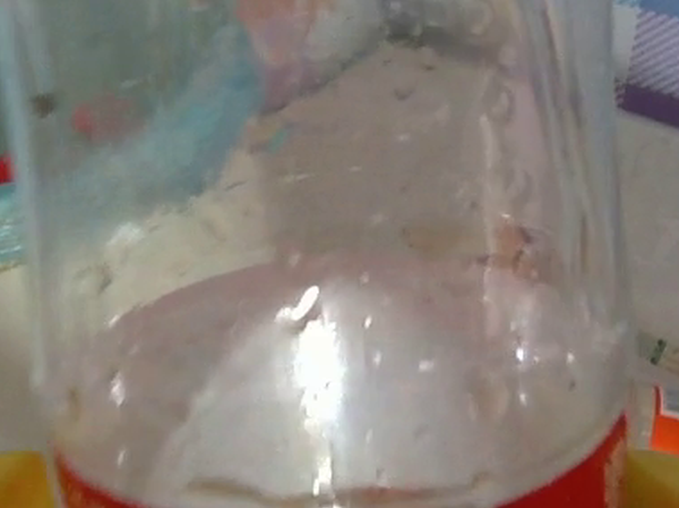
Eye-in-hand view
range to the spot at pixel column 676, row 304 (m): 0.487
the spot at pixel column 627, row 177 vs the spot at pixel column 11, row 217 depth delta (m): 0.388
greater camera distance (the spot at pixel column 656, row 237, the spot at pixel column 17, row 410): spot at pixel column 656, row 237
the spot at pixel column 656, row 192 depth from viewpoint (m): 0.633
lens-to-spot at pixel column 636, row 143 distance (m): 0.681
